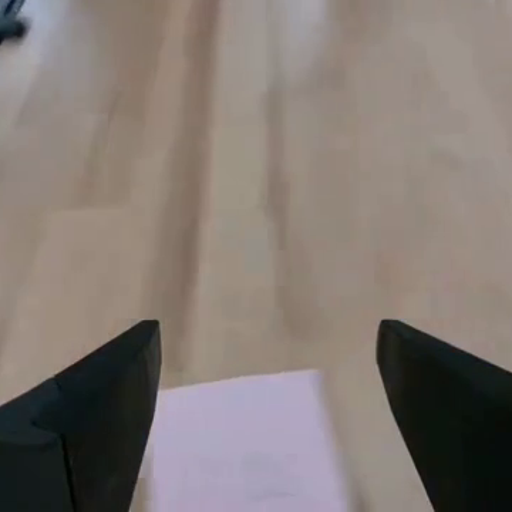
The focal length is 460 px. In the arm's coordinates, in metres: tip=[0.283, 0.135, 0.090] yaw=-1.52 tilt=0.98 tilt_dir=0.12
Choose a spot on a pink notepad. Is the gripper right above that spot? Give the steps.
Pink notepad: pixel (245, 460)
Spot straight below the gripper: (272, 438)
Error right in the picture ≈ -0.011 m
Error up in the picture ≈ -0.008 m
Picture right, in the arm's axes = (cos(yaw), sin(yaw)) = (cos(-1.52), sin(-1.52)) = (0.051, -0.999)
Picture up, in the arm's axes = (-sin(yaw), cos(yaw)) = (0.999, 0.051)
Move = error right × picture right + error up × picture up = -0.011 × (0.051, -0.999) + (-0.008) × (0.999, 0.051) = (-0.009, 0.011) m
Goal = tip + move = (0.283, 0.135) + (-0.009, 0.011) = (0.274, 0.146) m
Distance to move = √((-0.009)² + 0.011²) = 0.014 m
Lined up (within 0.02 m)? 0.014 < 0.02, so yes
